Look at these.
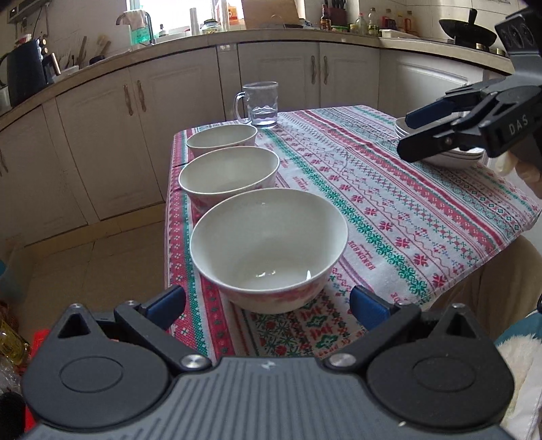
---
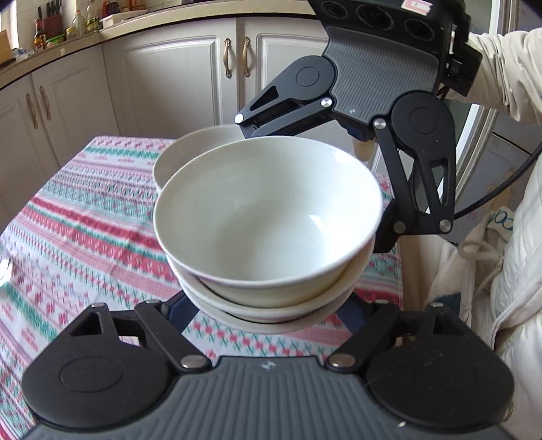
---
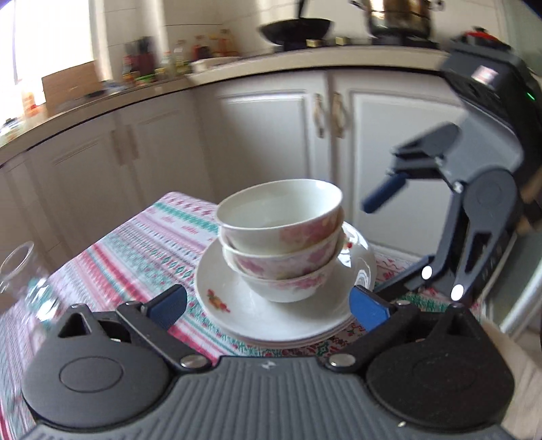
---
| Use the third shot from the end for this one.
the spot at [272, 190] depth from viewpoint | 218 mm. |
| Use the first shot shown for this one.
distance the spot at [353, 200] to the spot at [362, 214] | 30 mm. |
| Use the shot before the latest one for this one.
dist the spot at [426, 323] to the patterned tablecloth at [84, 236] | 348 mm. |
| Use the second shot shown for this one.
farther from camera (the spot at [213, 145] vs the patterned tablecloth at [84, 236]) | The spot at [213, 145]. |
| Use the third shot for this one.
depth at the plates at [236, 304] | 248 mm. |
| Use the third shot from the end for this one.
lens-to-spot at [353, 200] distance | 291 mm. |
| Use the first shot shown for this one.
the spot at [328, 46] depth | 942 mm. |
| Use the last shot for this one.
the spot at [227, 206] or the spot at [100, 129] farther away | The spot at [100, 129]. |
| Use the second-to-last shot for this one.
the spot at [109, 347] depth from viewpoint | 57 mm. |
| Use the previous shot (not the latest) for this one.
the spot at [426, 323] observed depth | 79 mm. |
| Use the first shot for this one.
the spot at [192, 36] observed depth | 747 mm. |
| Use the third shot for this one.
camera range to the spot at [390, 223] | 785 mm. |
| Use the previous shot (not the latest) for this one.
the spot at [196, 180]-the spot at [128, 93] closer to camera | The spot at [196, 180]. |
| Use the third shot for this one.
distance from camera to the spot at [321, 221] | 177 mm. |
